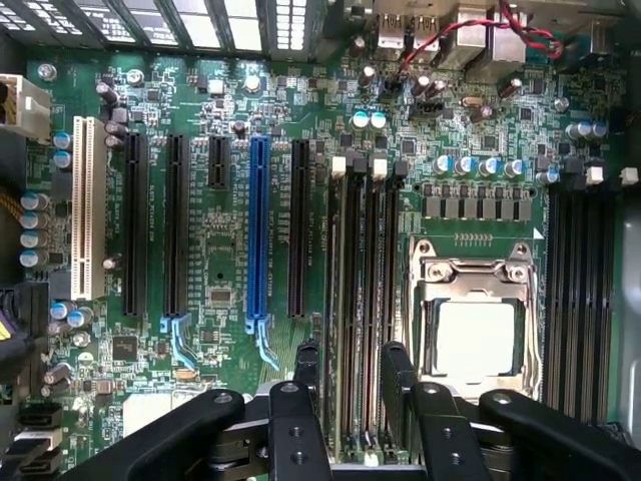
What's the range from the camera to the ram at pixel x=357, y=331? 20.9 centimeters
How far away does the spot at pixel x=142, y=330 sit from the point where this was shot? 20.1 centimeters
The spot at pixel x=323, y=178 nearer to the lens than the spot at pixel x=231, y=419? no
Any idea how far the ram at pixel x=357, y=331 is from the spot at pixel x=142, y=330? 11.1 centimeters
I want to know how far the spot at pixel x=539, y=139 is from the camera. 21.8 centimeters
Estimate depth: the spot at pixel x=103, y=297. 19.9 centimeters
